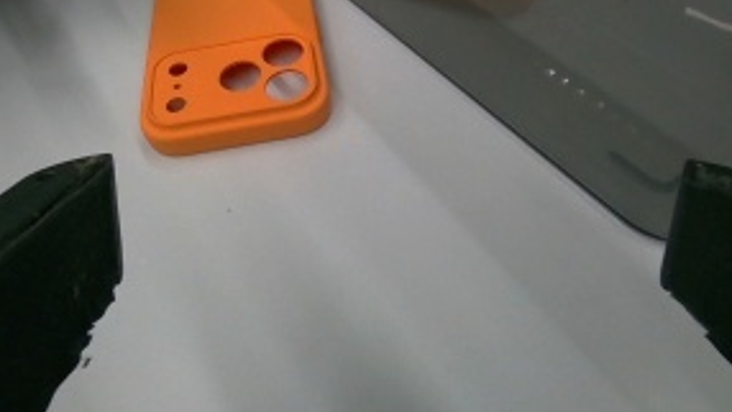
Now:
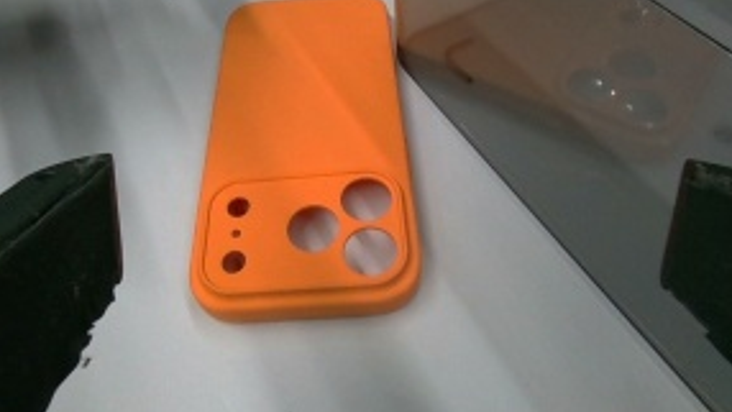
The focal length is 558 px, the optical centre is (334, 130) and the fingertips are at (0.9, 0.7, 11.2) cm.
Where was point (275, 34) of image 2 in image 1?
out of view
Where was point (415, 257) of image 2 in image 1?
[324, 87]
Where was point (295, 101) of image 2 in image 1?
out of view
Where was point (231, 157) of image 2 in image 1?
[170, 36]
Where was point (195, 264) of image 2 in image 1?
[144, 111]
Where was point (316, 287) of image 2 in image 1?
[243, 112]
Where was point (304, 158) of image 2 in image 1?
[230, 31]
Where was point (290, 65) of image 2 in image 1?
out of view
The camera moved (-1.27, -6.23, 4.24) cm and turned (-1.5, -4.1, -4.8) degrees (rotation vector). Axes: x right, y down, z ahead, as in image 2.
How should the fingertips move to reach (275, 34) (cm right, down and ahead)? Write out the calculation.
Same point in image 1: out of view, so can't triangulate
Depth ≈ 25.0 cm
Right of the camera = (x − centre x) × depth / focal length = (275 − 334) × 25.0 / 558 = -2.6 cm
Down from the camera = (y − centre y) × depth / focal length = (34 − 130) × 25.0 / 558 = -4.3 cm
Offset = (right, down, depth) − fingertips = (-2.6, -4.3, 25.0) − (0.9, 0.7, 11.2) = (-3.5, -5.0, 13.8) cm
Between the fingers? no
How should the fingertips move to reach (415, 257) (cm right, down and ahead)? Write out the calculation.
Same point in image 1: (324, 87)
Lens distortion: small
Corrected for the turn = (324, 87) rotated by (1.5, 4.1, 4.8) degrees = (368, 73)
Parallax in y = 73 − 257 = -184 px
Pixels from centre = 73 − 130 = -57 px
Depth = (focal length × move down − pixels from centre × move ahead) / parallax = (558 × (-6.23) − (-57) × 4.24) / (-184) = (-3476.34 − (-241.68)) / (-184) = -3234.66 / (-184) = 17.6 cm
Right of the camera = (x − centre x) × depth / focal length = (415 − 334) × 17.6 / 558 = 2.6 cm
Down from the camera = (y − centre y) × depth / focal length = (257 − 130) × 17.6 / 558 = 4.0 cm
Offset = (right, down, depth) − fingertips = (2.6, 4.0, 17.6) − (0.9, 0.7, 11.2) = (1.7, 3.3, 6.4) cm
Between the fingers? no
